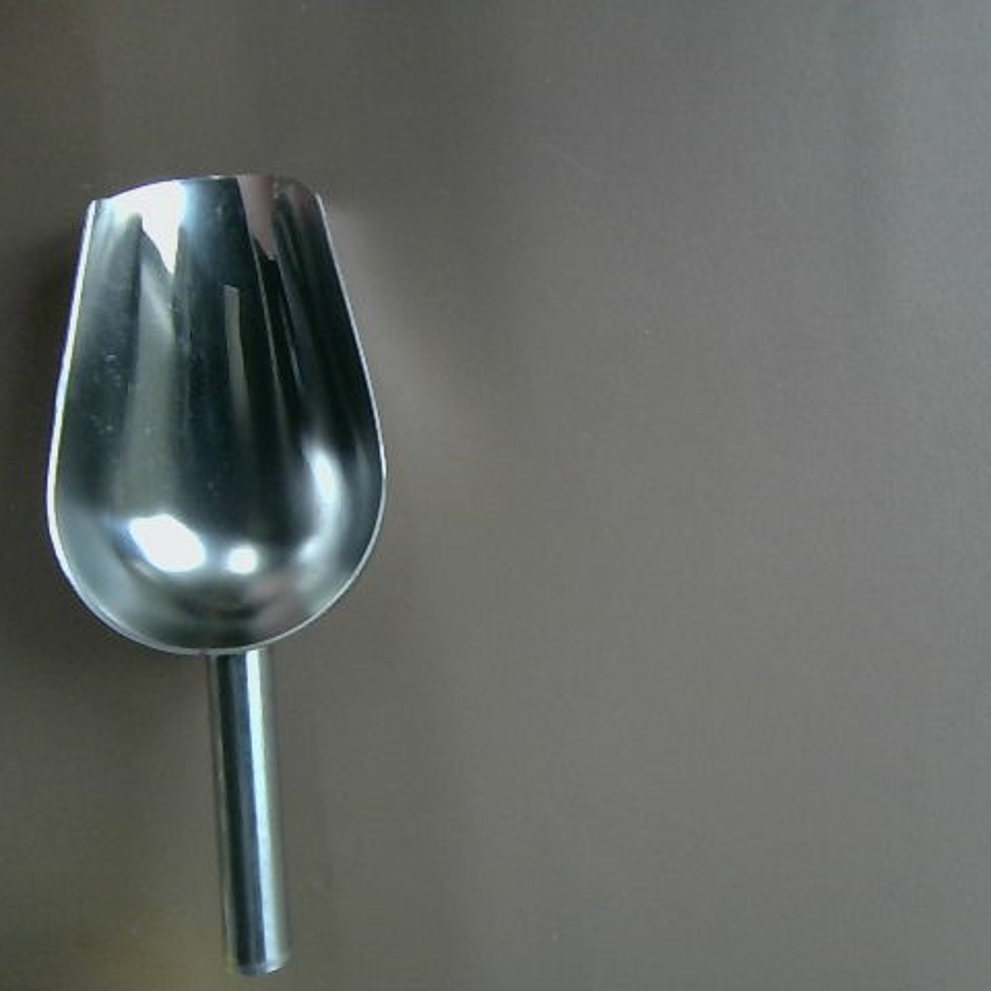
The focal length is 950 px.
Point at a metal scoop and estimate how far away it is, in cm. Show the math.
Pixel: (217, 480)
Opposite edges: (58, 559), (349, 582)
Size in pixels = √((349 - 58)² + (582 - 559)²) = 292 px
Actual size ≈ 8.3 cm
Distance = focal length · actual size / size in pixels = 950 · 8.3 / 292 = 27.0 cm
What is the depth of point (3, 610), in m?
0.321
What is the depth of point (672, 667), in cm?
33.2
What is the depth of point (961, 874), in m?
0.345
